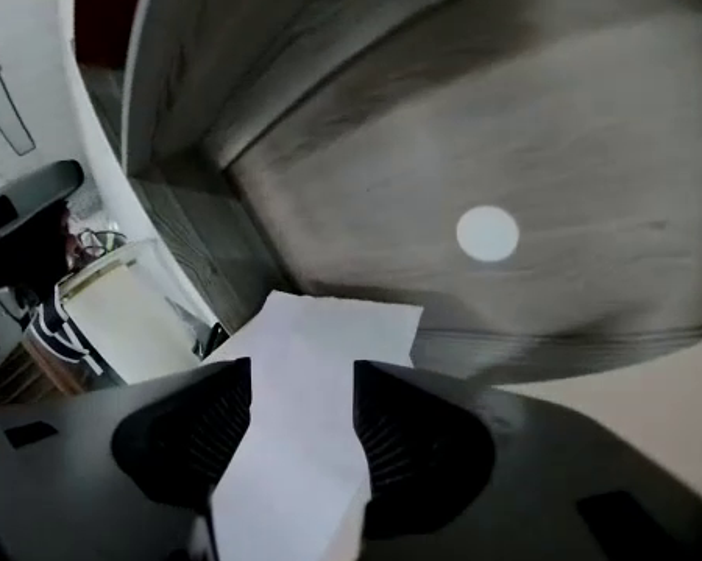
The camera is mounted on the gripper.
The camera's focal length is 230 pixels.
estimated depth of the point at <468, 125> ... 5.0 inches
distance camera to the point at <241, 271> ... 12.6 inches
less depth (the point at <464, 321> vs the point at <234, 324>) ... the point at <464, 321>
